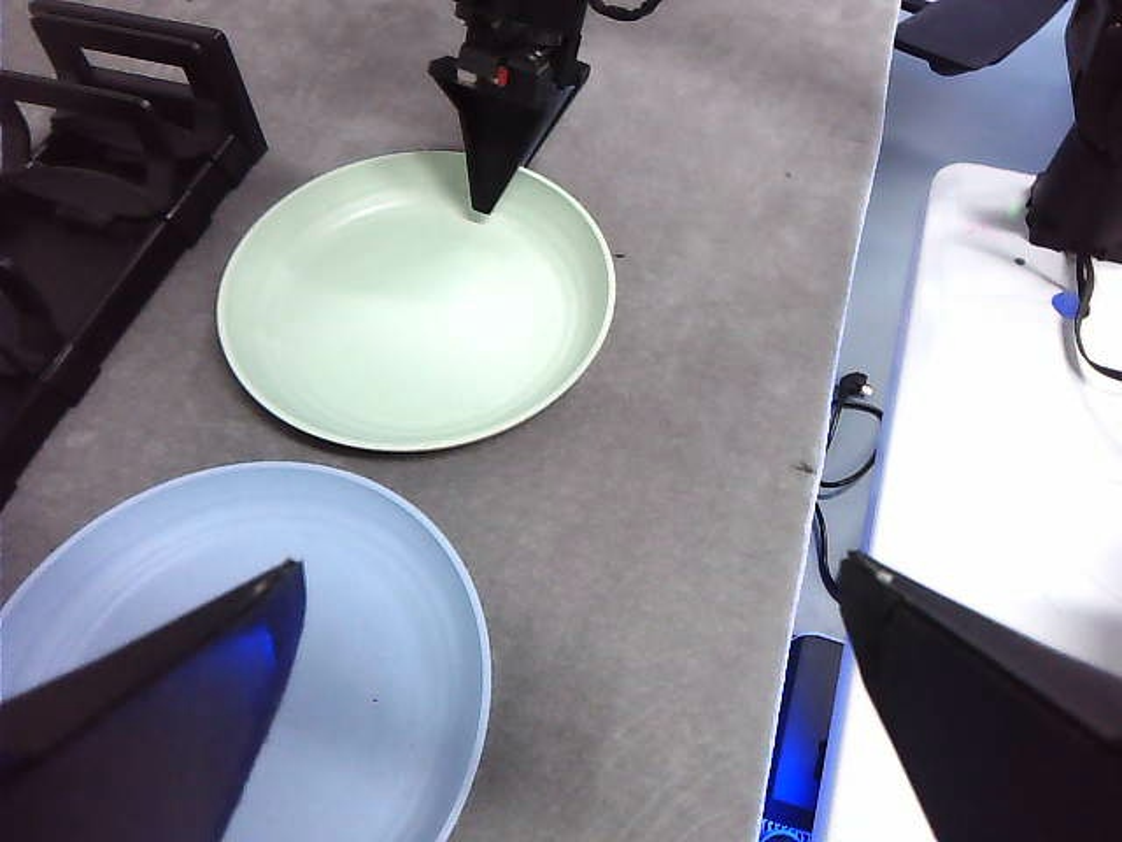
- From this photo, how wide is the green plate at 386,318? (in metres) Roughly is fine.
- Around 0.20 metres across.
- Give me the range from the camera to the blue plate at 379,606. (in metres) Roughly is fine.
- Maybe 0.34 metres.
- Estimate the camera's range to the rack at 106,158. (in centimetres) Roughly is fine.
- Around 46 centimetres.
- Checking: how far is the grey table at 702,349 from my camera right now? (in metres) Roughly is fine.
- I'd estimate 0.42 metres.
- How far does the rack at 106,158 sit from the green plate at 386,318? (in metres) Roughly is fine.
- I'd say 0.20 metres.
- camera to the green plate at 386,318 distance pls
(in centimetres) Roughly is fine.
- Approximately 42 centimetres.
